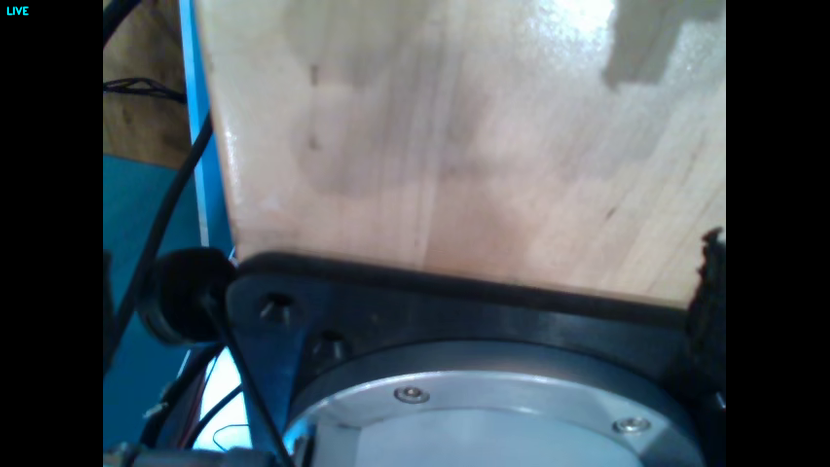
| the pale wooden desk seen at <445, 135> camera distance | 10.9 centimetres. |
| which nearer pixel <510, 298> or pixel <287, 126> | Pixel <287, 126>. |
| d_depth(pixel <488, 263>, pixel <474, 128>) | 2.4 centimetres. |
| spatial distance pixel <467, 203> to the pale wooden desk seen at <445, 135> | 1.7 centimetres. |
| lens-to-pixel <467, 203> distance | 12.0 centimetres. |
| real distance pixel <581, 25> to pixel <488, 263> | 5.6 centimetres. |
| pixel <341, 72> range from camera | 10.2 centimetres. |
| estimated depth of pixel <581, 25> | 9.3 centimetres. |
